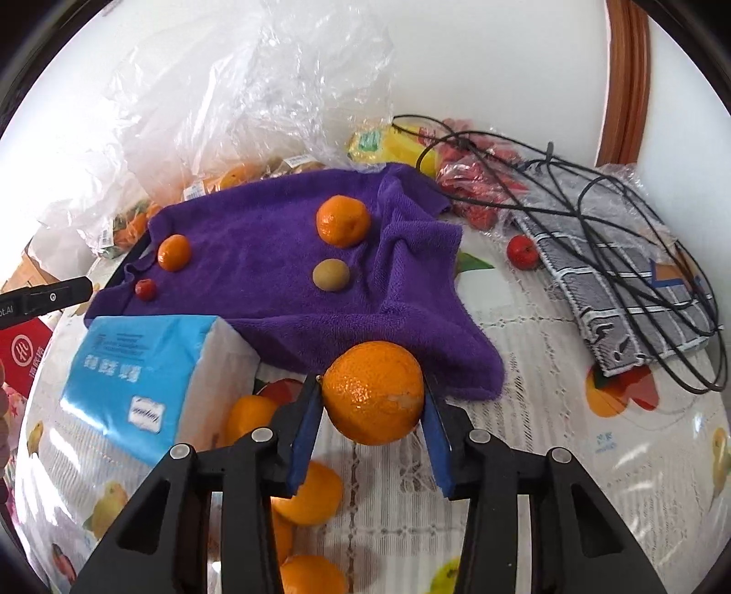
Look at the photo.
the orange @ [374, 384] real width (cm): 3.9
the towel distance from lens (cm): 25.5
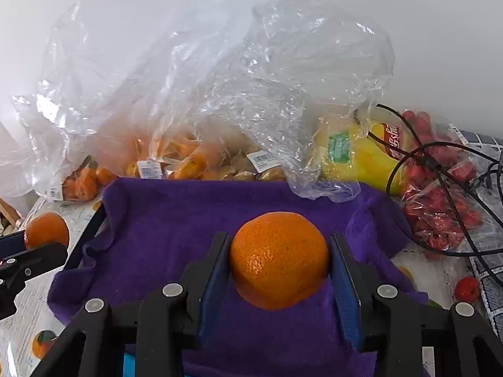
the large orange @ [278, 255] real width (cm): 4.0
the purple towel @ [292, 355] distance from lens (cm): 18.3
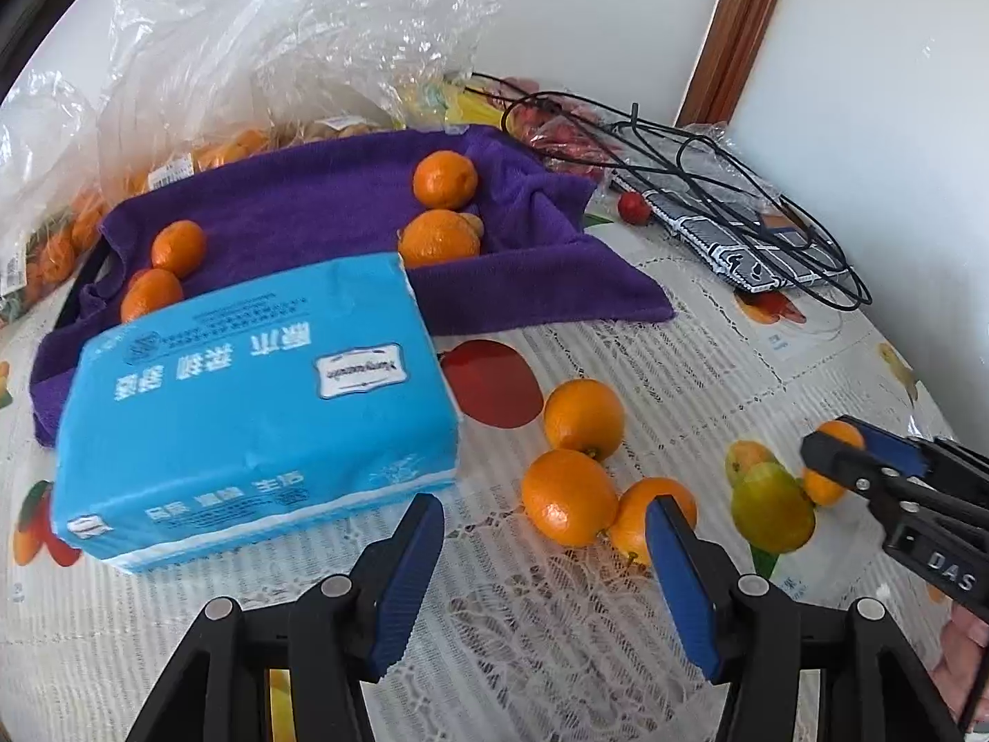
the blue tissue pack distance from lens (cm): 10.5
